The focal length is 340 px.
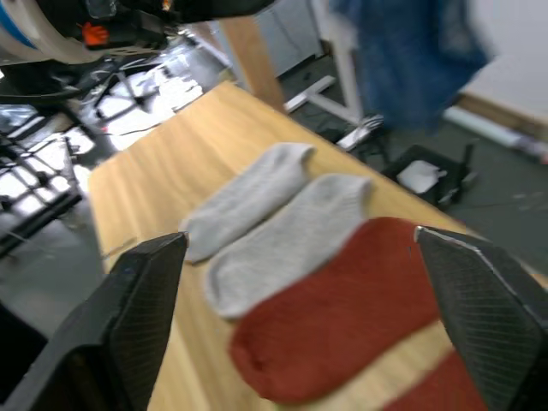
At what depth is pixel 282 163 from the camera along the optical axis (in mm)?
346

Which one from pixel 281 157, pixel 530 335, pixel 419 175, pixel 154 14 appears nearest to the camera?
pixel 530 335

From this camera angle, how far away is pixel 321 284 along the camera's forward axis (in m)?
0.251

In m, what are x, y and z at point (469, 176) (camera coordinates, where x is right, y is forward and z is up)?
(0.608, 1.022, 0.080)

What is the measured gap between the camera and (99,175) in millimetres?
515

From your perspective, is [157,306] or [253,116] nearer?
[157,306]

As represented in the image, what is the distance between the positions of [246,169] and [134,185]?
182 mm

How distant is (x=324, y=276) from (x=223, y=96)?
37.1cm

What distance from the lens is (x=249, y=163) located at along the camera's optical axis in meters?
0.388

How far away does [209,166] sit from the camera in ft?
1.360

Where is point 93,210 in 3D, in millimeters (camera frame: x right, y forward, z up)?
(-247, 456, -10)

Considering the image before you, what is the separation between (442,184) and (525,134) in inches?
13.97

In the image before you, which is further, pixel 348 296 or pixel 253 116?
pixel 253 116

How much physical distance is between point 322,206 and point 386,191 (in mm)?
58

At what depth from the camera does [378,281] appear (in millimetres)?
240

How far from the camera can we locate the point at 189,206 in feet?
1.252

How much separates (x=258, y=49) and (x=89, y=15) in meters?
0.313

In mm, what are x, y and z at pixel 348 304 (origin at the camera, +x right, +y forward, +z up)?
(54, 238, -73)

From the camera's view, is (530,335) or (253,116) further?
(253,116)

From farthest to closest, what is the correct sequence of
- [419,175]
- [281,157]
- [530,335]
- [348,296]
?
[419,175] > [281,157] > [348,296] > [530,335]

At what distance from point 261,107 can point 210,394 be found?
35.0 centimetres

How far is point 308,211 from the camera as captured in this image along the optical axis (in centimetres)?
29.6

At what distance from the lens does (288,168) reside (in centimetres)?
33.4
